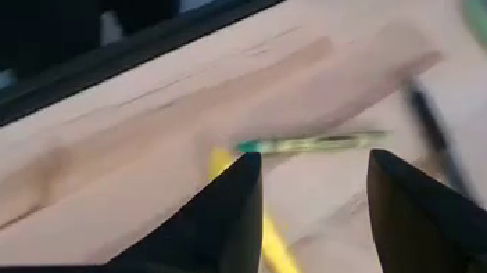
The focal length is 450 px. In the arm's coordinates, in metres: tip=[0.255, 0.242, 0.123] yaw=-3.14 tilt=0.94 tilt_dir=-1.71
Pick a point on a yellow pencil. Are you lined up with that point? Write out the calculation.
Yellow pencil: at (283, 257)
Spot straight below the gripper: (240, 271)
Error right in the image ~ 0.020 m
Error up in the image ~ 0.006 m
Image right, in the arm's axes = (cos(yaw), sin(yaw)) = (cos(-3.14), sin(-3.14)) = (-1.000, -0.002)
Image up, in the arm's axes = (-sin(yaw), cos(yaw)) = (0.002, -1.000)
Move = error right * image right + error up * image up = 0.020 * (-1.000, -0.002) + 0.006 * (0.002, -1.000) = (-0.020, -0.006) m
New position = tip + move = (0.255, 0.242) + (-0.020, -0.006) = (0.235, 0.236) m
Distance to move = sqrt((-0.020)**2 + (-0.006)**2) = 0.021 m
Lined up (within 0.02 m)? 0.021 >= 0.02, so no
